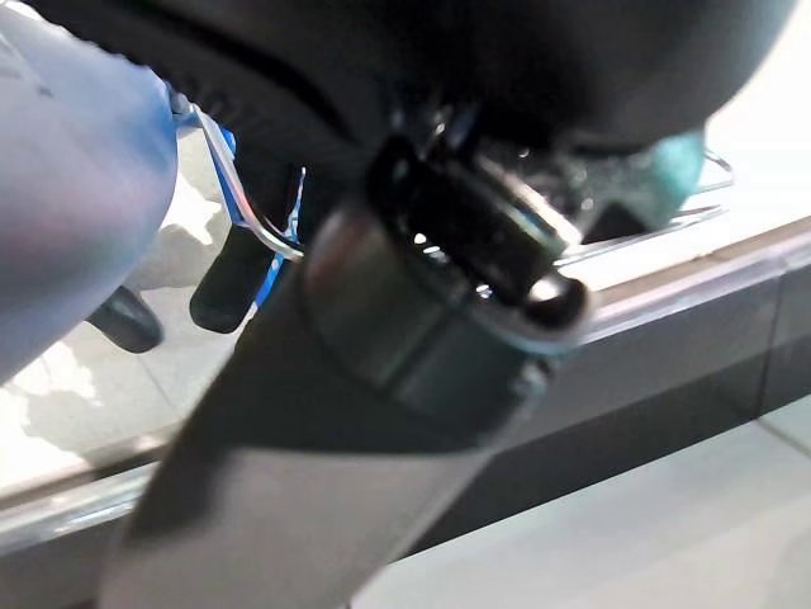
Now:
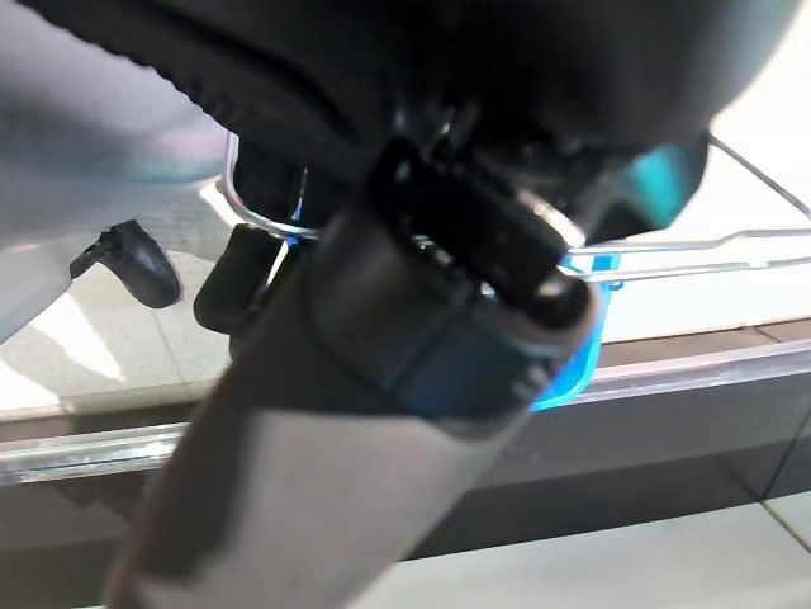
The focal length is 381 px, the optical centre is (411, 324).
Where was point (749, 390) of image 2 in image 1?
[709, 311]
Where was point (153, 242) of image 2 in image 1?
[127, 291]
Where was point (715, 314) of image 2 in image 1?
[665, 251]
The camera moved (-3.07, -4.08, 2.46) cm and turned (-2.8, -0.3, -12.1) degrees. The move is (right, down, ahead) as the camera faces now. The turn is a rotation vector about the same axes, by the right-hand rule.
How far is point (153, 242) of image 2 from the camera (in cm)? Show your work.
In image 1: (127, 291)
Lens distortion: small
Corrected for the turn = (127, 291) rotated by (2.8, 0.3, 12.1) degrees = (143, 213)
Disparity in y = 213 - 242 = -29 px
Pixels from centre = 213 - 324 = -111 px
Depth = (focal length * move down - pixels from centre * move ahead) / disparity = (381 * (-4.08) - (-111) * 2.46) / (-29) = (-1554.48 - (-273.06)) / (-29) = -1281.42 / (-29) = 44.2 cm
